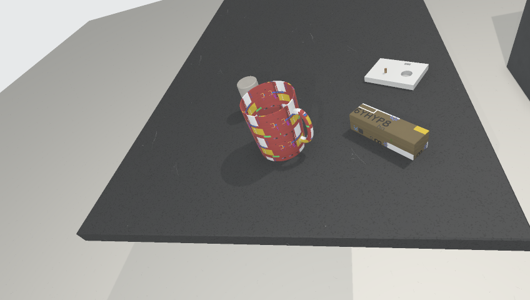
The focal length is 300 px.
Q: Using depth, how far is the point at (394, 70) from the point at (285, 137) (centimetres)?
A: 29
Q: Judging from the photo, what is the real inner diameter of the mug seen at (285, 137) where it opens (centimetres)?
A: 9
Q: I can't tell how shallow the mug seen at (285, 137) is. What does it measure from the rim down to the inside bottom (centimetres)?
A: 11
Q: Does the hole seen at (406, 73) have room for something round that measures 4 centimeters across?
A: No.
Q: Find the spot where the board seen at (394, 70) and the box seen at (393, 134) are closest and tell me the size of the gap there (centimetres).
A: 10
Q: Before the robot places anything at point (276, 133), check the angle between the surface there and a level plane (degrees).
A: 88
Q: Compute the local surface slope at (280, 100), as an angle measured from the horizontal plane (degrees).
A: 89
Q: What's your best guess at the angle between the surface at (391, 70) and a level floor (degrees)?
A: 0
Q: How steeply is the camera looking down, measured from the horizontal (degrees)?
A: 43
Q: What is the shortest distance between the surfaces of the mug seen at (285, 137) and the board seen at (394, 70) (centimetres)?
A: 18
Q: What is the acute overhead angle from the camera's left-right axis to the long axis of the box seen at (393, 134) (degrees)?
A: 53
